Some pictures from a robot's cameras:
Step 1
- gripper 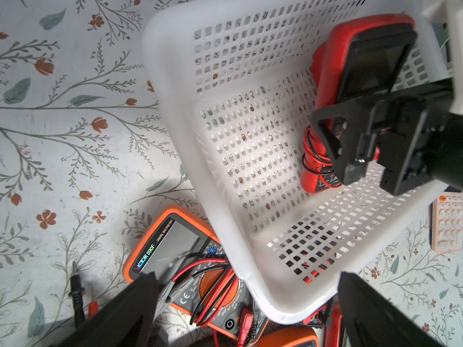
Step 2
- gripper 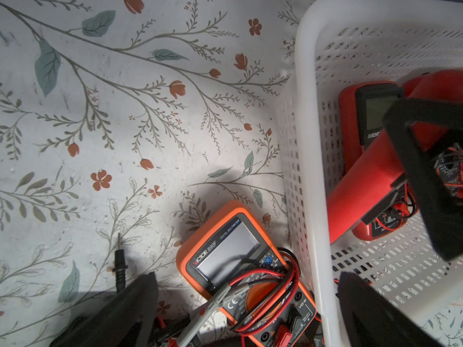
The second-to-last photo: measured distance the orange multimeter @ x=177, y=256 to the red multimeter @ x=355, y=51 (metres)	0.235
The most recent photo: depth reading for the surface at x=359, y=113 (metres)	0.219
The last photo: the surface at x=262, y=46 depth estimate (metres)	0.215
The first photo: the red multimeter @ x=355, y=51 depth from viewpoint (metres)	0.147
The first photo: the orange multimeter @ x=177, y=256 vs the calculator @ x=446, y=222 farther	calculator
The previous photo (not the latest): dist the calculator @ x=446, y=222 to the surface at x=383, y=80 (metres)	0.367
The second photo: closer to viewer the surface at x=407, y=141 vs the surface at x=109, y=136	surface at x=407, y=141
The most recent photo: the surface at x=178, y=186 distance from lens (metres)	0.202
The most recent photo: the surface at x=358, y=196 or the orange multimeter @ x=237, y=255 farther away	orange multimeter @ x=237, y=255
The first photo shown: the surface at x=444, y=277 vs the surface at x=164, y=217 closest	surface at x=164, y=217
